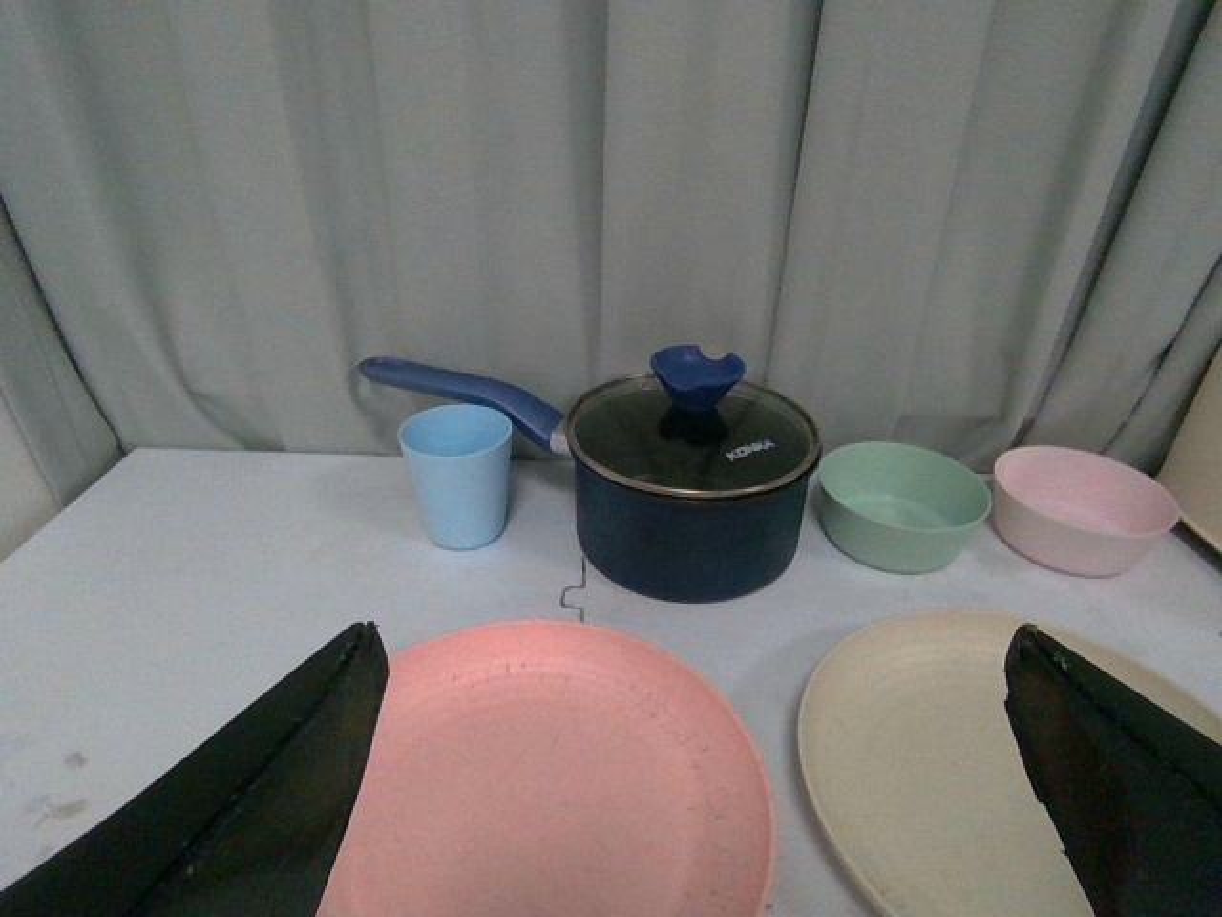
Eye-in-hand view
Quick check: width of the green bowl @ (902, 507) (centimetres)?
approx. 11.8 centimetres
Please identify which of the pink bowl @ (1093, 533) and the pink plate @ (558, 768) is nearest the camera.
the pink plate
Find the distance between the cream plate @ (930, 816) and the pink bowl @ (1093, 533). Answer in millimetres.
approx. 262 millimetres
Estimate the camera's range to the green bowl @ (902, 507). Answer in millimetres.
approx. 603 millimetres
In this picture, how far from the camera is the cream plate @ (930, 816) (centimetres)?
approx. 36.4 centimetres
